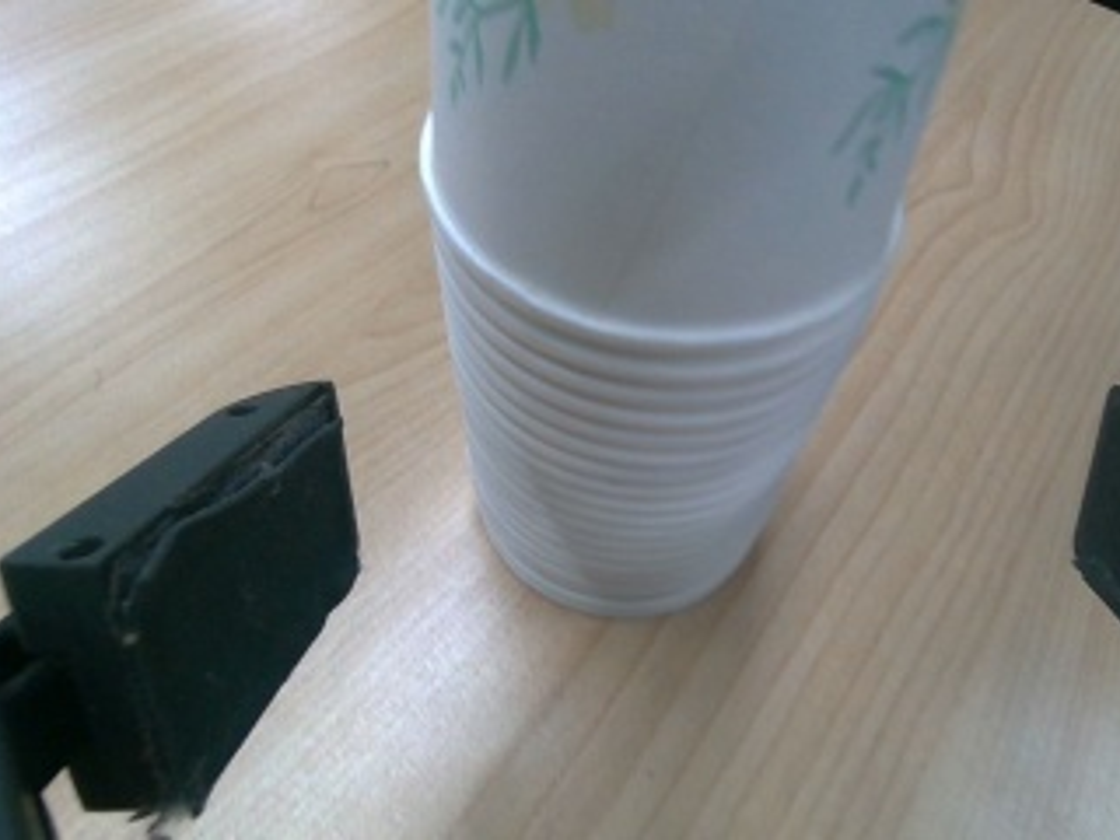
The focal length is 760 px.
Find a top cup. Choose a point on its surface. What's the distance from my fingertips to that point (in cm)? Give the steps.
Where the fingertips would meet: pixel (733, 470), depth ≈ 11.4 cm
Top cup: pixel (677, 138), depth ≈ 7.7 cm
Ahead = object depth − fingertip depth = 7.7 − 11.4 = -3.7 cm
Right of the fingertips ≈ -0.9 cm
Down from the fingertips ≈ -3.6 cm
Distance = √(ahead² + right² + down²) = √((-3.7)² + (-0.9)² + (-3.6)²) = 5.2 cm
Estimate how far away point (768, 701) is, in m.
0.169
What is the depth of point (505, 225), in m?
0.094
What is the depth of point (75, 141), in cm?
23.9
